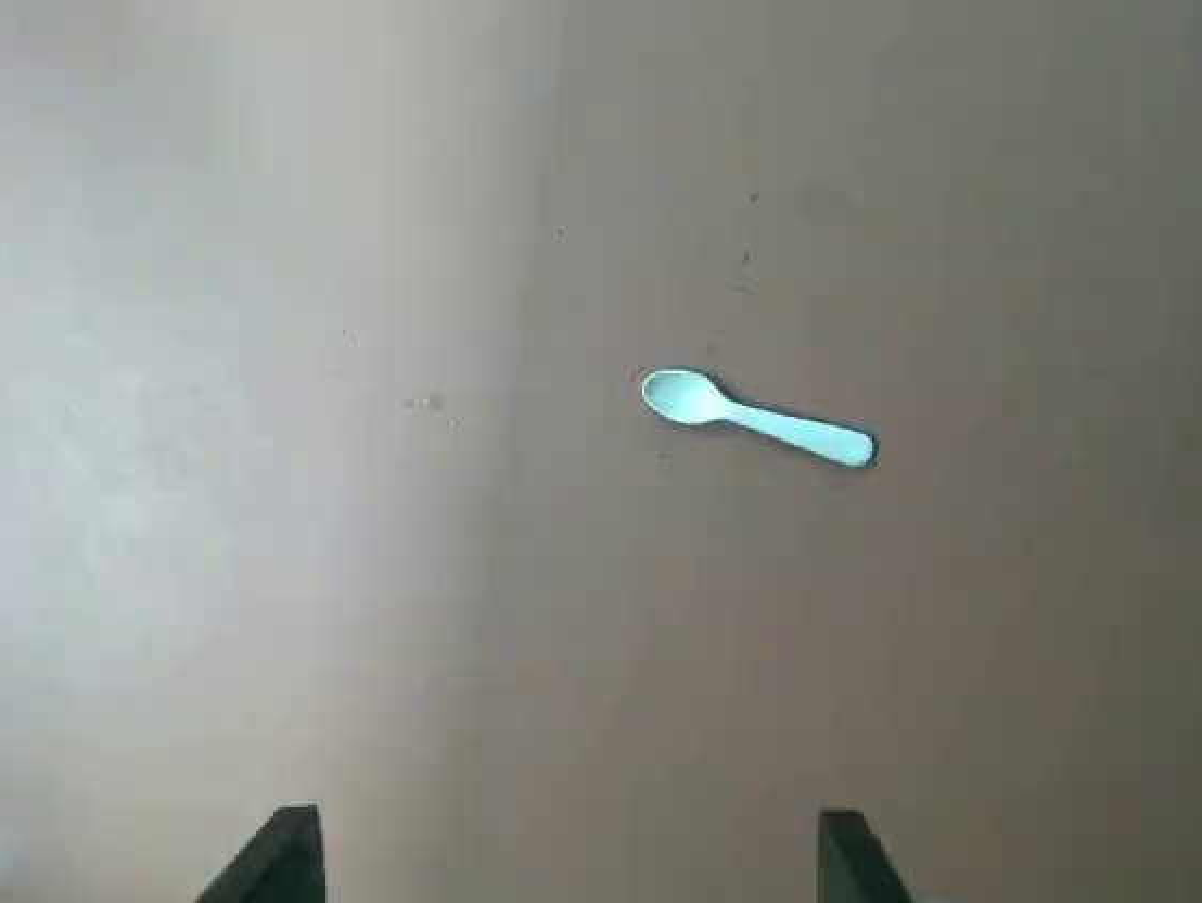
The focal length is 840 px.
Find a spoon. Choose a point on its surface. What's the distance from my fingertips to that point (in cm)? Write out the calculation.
Where the fingertips would meet: at (577, 819), depth ≈ 15.6 cm
Spoon: at (680, 396), depth ≈ 54.6 cm
Forward = object depth − fingertip depth = 54.6 − 15.6 = 39.0 cm
Right of the fingertips ≈ 4.5 cm
Down from the fingertips ≈ -13.8 cm
Straight-line distance = √(forward² + right² + down²) = √(39.0² + 4.5² + (-13.8)²) = 41.6 cm
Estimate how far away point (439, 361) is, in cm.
54.7
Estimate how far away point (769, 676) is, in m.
0.593
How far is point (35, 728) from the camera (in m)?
0.615
